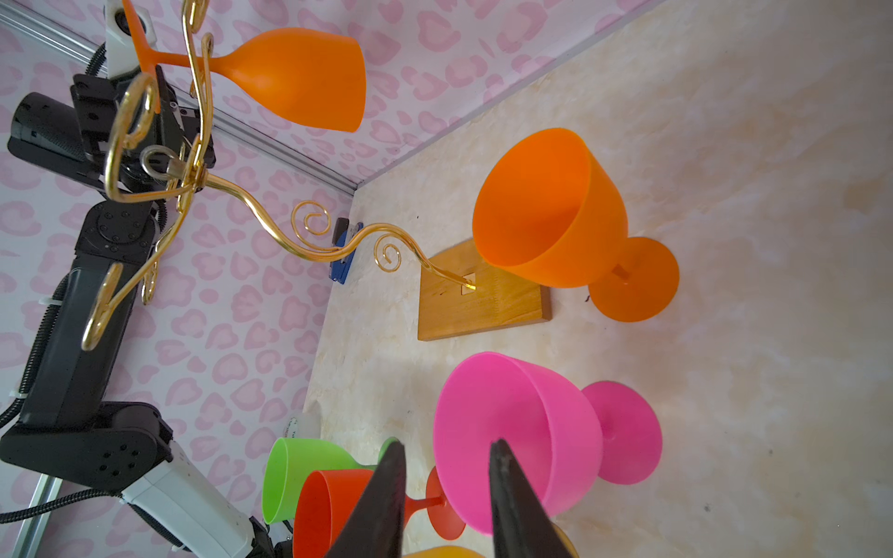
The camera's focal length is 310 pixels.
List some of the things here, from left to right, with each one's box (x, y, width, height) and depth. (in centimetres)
- orange plastic goblet: [123, 0, 243, 132], 28.3 cm
- green plastic goblet: [261, 437, 136, 87], 35.2 cm
- blue clamp: [329, 222, 35, 63], 77.7 cm
- pink plastic goblet: [433, 352, 229, 182], 14.3 cm
- orange plastic goblet: [473, 128, 206, 194], 17.5 cm

